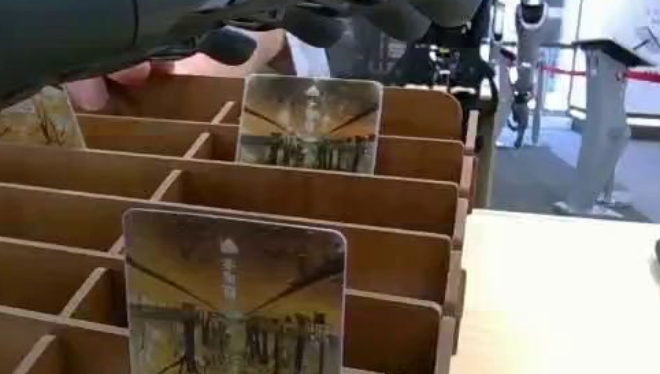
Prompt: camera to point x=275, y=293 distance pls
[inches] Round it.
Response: 5

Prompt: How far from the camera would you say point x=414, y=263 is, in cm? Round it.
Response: 17

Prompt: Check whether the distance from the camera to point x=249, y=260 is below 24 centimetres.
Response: Yes.

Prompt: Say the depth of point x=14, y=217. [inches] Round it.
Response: 8

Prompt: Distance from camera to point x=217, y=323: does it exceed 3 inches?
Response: Yes.

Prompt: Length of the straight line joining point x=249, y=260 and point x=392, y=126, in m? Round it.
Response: 0.12

